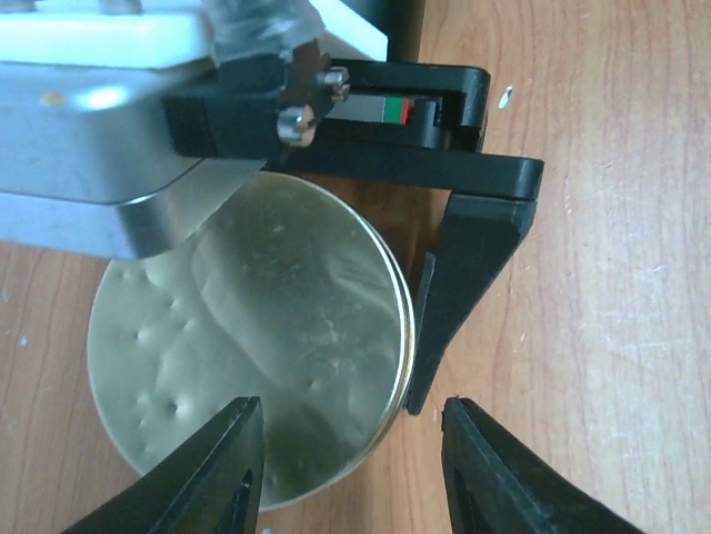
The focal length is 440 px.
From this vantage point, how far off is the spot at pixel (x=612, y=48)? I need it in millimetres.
roughly 171 mm
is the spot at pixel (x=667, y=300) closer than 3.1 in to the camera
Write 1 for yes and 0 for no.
0
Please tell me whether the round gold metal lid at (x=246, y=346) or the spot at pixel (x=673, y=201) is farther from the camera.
the spot at pixel (x=673, y=201)
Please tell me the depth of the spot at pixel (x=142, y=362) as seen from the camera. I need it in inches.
roughly 5 in
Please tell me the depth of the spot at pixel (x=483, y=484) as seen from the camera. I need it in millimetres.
roughly 69 mm
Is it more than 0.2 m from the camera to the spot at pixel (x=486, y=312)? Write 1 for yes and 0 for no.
0
